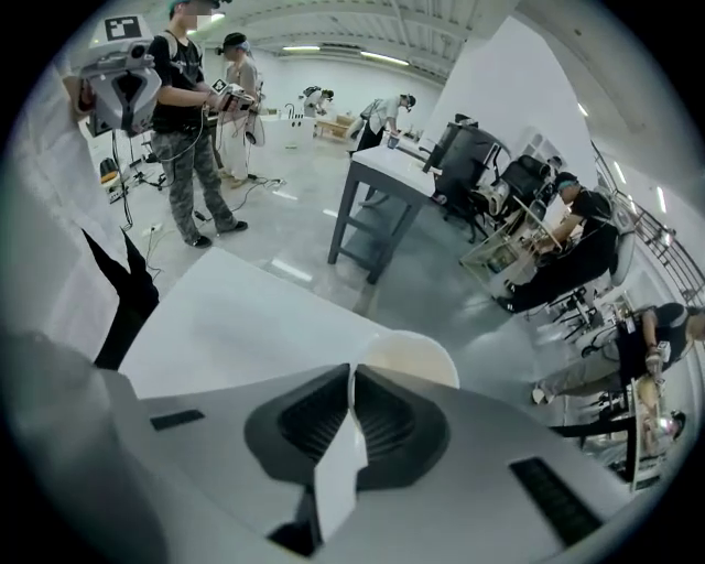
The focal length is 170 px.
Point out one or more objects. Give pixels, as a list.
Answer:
- cream cup (414, 356)

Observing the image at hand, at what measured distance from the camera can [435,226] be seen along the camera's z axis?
1486 mm

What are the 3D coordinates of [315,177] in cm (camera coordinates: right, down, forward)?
(-52.5, -142.8, 202.7)

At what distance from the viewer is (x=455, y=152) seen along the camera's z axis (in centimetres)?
150.3

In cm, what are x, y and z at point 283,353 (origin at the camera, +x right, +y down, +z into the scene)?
(-8.4, 8.5, 18.2)

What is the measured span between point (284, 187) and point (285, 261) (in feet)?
3.74

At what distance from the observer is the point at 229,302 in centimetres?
19.5

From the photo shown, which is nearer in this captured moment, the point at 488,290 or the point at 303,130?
the point at 488,290

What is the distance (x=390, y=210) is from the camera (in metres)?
1.13

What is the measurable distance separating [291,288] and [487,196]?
187.6 centimetres

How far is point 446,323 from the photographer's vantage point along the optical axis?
879mm

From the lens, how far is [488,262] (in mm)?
1394

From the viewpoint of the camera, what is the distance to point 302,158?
7.722 ft

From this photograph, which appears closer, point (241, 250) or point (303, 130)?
point (241, 250)

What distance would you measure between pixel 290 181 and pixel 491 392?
8.990ft

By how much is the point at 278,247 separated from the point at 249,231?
0.32 meters

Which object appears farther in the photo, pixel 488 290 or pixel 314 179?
pixel 314 179

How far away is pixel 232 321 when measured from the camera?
184 millimetres
